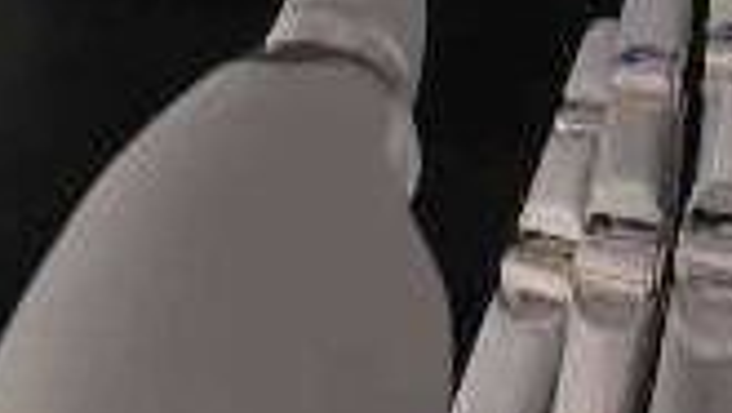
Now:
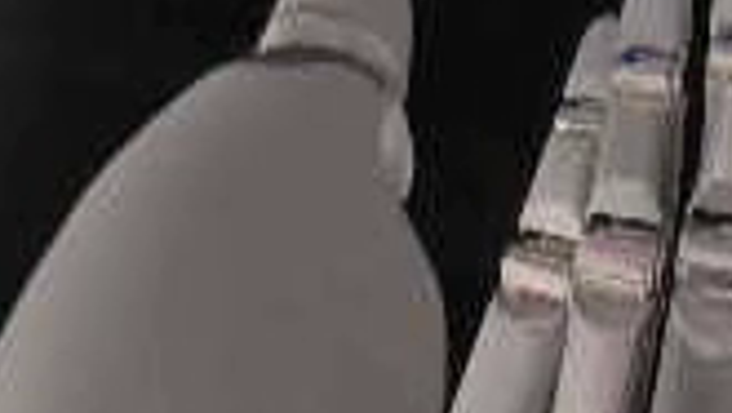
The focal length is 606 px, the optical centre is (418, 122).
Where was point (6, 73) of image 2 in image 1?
[27, 58]
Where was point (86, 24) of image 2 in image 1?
[107, 8]
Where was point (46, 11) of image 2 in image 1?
out of view
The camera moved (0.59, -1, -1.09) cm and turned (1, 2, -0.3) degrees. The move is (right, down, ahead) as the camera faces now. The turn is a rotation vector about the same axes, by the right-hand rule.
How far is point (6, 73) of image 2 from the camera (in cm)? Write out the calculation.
In image 1: (27, 58)
Lens distortion: too large to triangulate
Depth by eye ≈ 106.0 cm
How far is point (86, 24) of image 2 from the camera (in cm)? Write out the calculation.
In image 1: (107, 8)
Lens distortion: too large to triangulate
Depth by eye ≈ 104.5 cm
